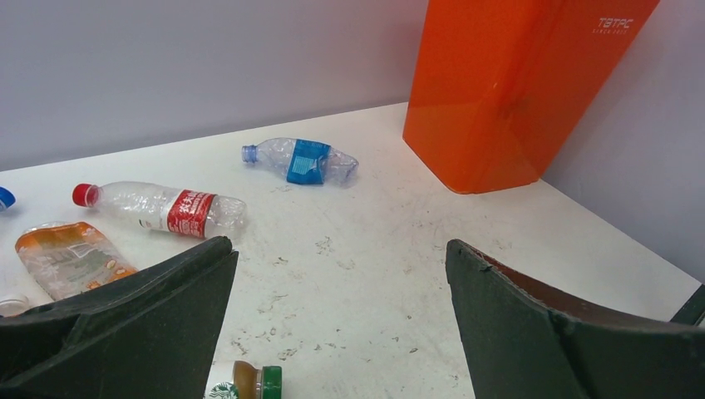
The width of the blue Pepsi label is 5.8 cm.
The cap @ (86, 191) has a depth from the camera of 48.4 cm.
Taking depth into account, the cap @ (86, 191) and the blue Pepsi label @ (307, 166) are 32.3 cm apart.
